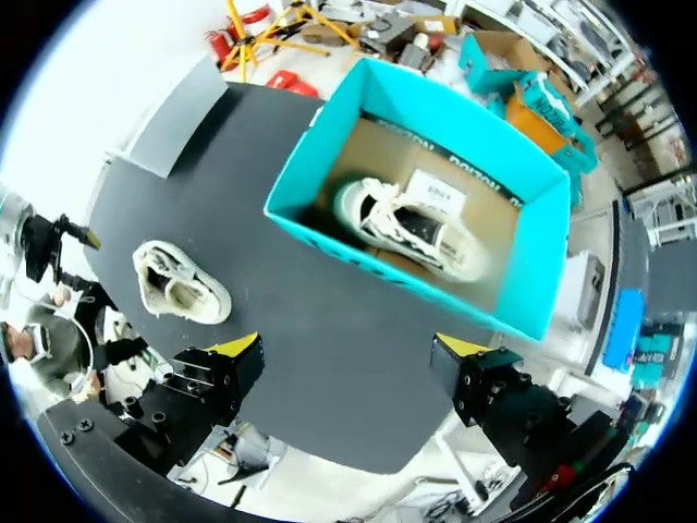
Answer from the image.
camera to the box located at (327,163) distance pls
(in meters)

roughly 0.358 meters

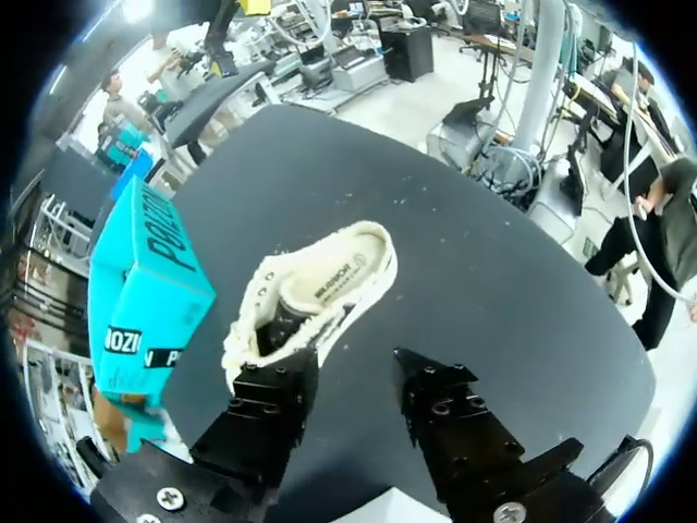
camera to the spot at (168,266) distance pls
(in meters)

roughly 0.247 meters

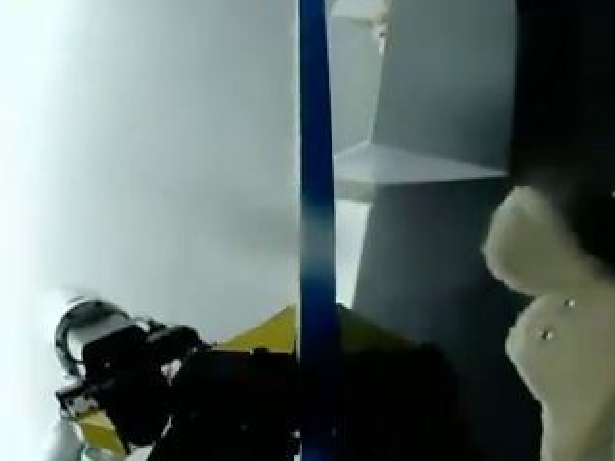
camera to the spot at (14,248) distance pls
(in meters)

roughly 1.423 meters

